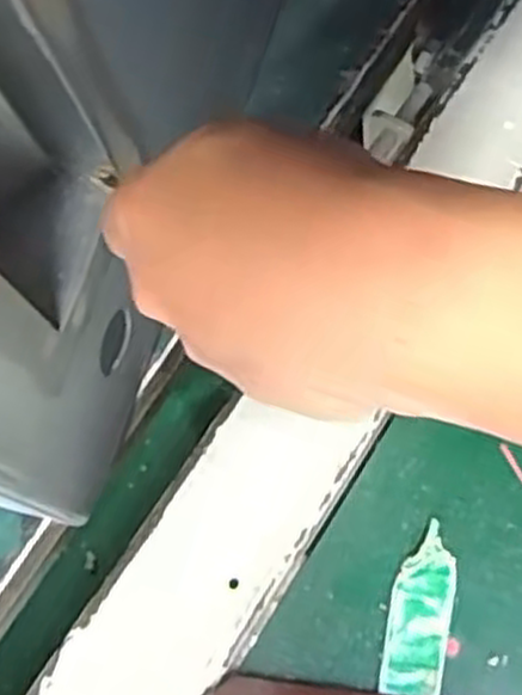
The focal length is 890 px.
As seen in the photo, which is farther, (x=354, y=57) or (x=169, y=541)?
(x=354, y=57)

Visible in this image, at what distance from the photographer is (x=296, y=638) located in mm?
304

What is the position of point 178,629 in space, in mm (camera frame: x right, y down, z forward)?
(-25, 89, 304)

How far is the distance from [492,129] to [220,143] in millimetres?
181

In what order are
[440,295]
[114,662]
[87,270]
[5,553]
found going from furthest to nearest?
[5,553] > [114,662] > [87,270] > [440,295]

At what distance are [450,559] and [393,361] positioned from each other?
0.17 metres

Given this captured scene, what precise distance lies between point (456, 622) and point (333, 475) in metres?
0.06

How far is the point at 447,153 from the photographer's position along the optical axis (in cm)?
34.1

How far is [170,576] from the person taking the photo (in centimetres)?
30.9

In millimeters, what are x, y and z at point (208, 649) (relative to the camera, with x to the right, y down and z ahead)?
(-15, 94, 301)

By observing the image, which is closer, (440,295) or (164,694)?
(440,295)

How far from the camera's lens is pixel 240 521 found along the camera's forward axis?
311 millimetres

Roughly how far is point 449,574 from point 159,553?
0.10m

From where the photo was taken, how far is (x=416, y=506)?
1.021 feet

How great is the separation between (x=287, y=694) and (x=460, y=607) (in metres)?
0.06

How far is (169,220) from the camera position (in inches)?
7.84

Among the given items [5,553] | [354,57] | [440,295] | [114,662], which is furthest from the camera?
[354,57]

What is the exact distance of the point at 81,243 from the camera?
273mm

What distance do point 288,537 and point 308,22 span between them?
22.5 centimetres

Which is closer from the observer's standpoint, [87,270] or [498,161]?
[87,270]

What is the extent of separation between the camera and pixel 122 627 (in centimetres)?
30.6

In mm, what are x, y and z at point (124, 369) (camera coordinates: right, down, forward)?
(-46, 7, 325)

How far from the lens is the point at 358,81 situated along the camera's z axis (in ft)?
1.24
